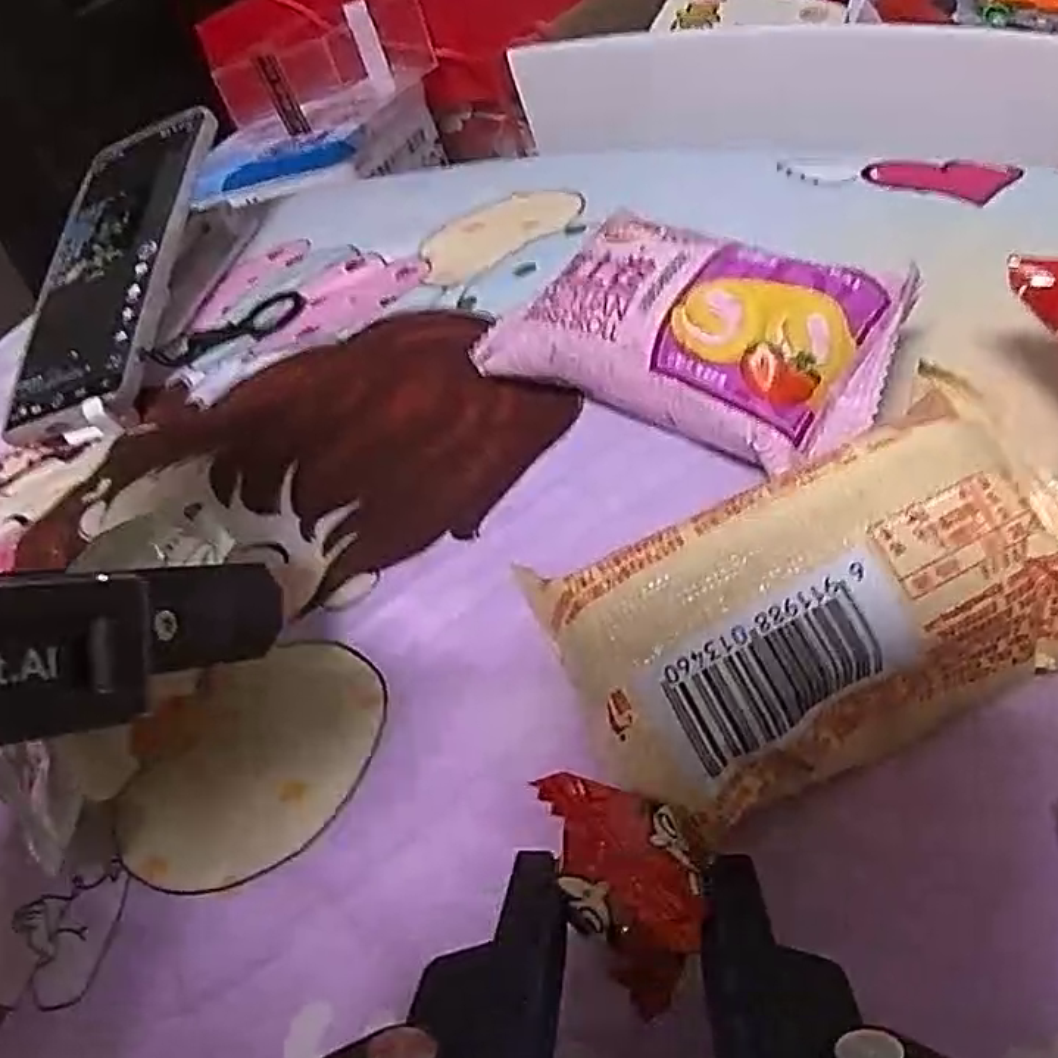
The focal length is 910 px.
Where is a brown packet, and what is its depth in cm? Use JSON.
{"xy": [773, 642], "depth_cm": 12.9}
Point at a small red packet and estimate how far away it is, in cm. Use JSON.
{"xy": [626, 867], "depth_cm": 11.6}
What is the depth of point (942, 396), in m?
0.147
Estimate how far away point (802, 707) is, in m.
0.128
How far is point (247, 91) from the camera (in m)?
0.427
